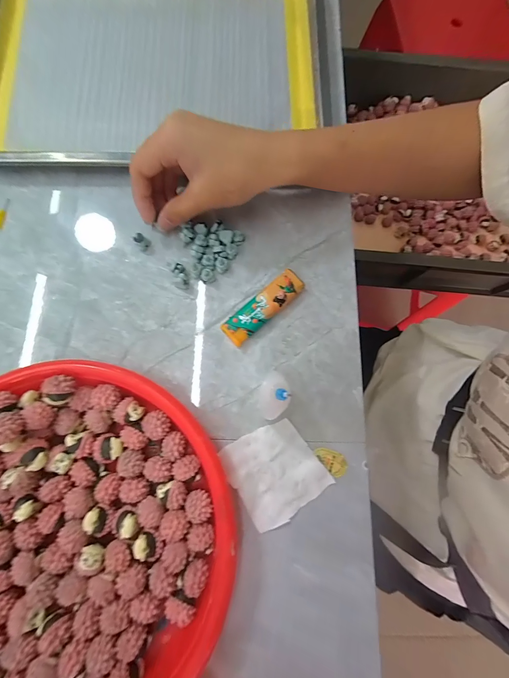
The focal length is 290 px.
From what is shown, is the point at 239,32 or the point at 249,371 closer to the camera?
the point at 249,371

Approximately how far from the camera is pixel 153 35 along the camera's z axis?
0.306 meters

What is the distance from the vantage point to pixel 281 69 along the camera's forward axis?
0.301 meters

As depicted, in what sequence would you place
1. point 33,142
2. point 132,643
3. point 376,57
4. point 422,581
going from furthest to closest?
point 376,57 > point 422,581 > point 33,142 > point 132,643

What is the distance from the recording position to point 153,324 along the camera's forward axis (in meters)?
0.247

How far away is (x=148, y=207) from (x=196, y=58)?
196 mm

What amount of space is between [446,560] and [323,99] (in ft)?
1.536

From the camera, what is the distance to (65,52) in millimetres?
292

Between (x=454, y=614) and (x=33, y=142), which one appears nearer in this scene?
(x=33, y=142)

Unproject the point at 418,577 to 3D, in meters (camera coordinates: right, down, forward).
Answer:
(0.181, 0.266, 0.343)

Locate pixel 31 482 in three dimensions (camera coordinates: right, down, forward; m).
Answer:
(-0.156, 0.100, 0.200)

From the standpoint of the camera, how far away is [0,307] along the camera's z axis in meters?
0.243

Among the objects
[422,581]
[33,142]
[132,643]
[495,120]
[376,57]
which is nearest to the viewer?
[132,643]

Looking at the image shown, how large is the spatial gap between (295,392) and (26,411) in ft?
0.647

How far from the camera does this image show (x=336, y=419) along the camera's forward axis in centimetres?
24.4

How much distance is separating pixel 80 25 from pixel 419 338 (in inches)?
21.24

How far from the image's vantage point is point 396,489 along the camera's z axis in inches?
13.66

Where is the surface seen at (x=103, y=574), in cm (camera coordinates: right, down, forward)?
(-10.3, 16.0, 19.7)

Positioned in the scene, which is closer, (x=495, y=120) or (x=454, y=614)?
(x=495, y=120)

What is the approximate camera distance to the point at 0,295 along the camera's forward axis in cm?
24.5

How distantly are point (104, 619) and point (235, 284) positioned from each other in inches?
10.04

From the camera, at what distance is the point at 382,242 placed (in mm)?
623

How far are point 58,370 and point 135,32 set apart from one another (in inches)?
14.36
